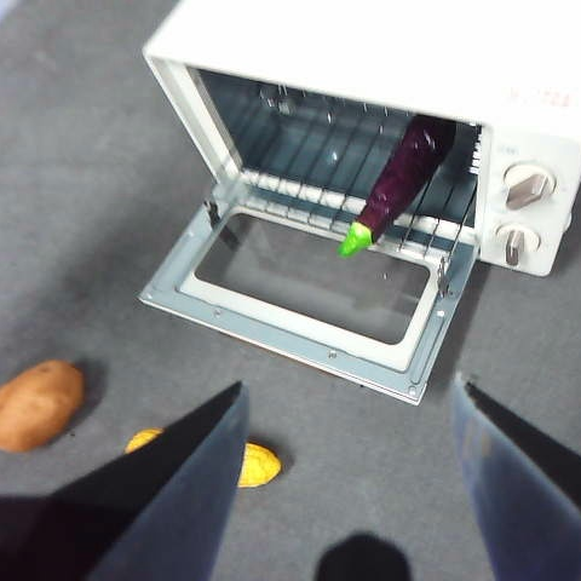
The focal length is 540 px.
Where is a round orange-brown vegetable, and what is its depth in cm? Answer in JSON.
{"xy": [27, 412], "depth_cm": 48.1}
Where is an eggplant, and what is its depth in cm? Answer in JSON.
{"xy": [425, 144], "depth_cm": 47.0}
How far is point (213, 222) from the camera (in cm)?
57.5
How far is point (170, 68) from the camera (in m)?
0.46
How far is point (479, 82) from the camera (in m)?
0.38
